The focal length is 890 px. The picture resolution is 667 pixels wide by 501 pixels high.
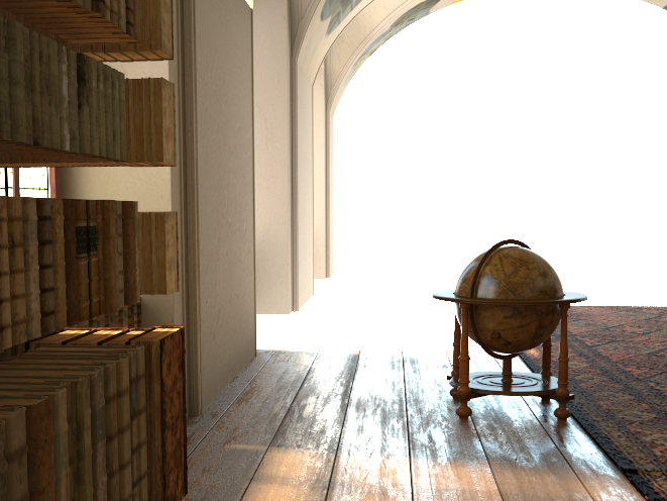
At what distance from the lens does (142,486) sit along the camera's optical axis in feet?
8.67

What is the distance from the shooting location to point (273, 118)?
14.7 m

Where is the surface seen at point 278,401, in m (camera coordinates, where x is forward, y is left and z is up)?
(7.91, 0.50, -1.35)

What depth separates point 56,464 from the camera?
197 cm

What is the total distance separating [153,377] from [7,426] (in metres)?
1.03

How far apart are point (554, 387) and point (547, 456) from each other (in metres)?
1.28

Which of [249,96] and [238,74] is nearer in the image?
[238,74]

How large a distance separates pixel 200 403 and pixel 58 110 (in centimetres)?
553

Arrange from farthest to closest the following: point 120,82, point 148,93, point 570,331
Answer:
point 570,331 → point 148,93 → point 120,82

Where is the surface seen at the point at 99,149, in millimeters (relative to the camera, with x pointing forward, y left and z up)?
(2423, 635, 272)

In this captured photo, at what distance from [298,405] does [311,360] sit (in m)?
2.42

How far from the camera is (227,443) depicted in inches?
253

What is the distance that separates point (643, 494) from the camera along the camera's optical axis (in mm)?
5287

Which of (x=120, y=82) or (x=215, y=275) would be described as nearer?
(x=120, y=82)

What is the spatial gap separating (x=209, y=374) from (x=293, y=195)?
7594 mm

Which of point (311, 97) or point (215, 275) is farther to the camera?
point (311, 97)

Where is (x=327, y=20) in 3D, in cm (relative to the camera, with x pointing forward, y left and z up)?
(1641, 12, 413)

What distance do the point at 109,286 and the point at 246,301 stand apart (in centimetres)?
759

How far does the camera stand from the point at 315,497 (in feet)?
17.1

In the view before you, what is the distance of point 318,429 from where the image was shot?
687 centimetres

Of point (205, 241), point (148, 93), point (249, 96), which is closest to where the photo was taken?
point (148, 93)

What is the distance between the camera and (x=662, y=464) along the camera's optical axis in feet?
19.2

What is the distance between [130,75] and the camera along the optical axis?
6.86m
